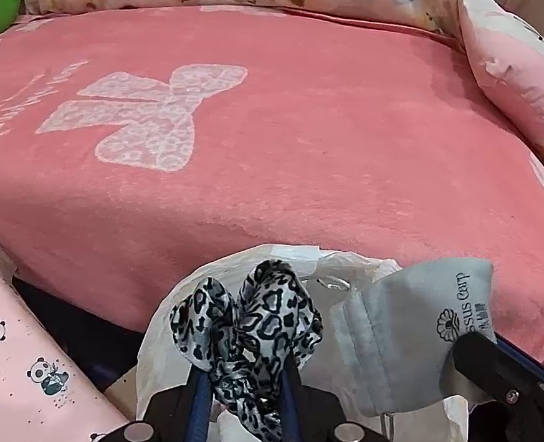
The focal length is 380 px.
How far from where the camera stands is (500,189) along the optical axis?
40.4 centimetres

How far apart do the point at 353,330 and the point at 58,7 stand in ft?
3.77

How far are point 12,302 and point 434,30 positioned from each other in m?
0.94

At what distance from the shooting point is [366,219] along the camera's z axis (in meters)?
0.34

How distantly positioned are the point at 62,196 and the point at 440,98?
543 millimetres

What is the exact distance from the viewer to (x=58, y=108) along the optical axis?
0.44 meters

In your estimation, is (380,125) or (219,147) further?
(380,125)

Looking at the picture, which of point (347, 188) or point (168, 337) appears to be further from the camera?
point (347, 188)

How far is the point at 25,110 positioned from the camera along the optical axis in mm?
438

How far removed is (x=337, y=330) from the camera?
17.2cm

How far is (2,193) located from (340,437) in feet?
1.45

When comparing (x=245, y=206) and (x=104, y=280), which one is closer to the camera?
(x=245, y=206)

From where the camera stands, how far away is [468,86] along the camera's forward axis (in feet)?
1.98

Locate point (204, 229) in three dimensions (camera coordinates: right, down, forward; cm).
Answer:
(-6.1, 0.8, 34.5)

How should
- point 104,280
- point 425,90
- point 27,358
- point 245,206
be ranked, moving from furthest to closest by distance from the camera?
point 425,90
point 104,280
point 245,206
point 27,358

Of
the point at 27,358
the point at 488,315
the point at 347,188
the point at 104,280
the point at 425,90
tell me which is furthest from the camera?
the point at 425,90

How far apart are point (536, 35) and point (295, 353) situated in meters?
0.75

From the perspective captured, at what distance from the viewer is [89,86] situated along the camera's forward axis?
48.8cm

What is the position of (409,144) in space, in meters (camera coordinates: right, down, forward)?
(0.166, -0.094, 0.439)

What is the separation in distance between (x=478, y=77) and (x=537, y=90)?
0.10 meters

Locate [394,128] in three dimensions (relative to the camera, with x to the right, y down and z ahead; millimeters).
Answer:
(155, -119, 461)

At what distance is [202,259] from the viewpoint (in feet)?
1.20

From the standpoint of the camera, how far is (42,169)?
0.35 metres
